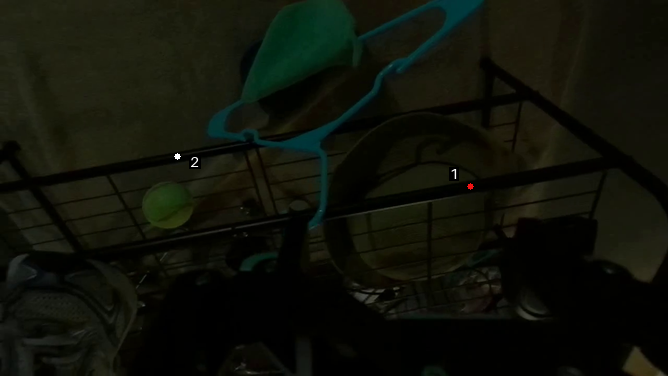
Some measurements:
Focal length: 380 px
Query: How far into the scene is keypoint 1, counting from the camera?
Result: 38.3cm
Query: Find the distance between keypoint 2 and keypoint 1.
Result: 37.1cm
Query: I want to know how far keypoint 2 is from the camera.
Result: 51.2cm
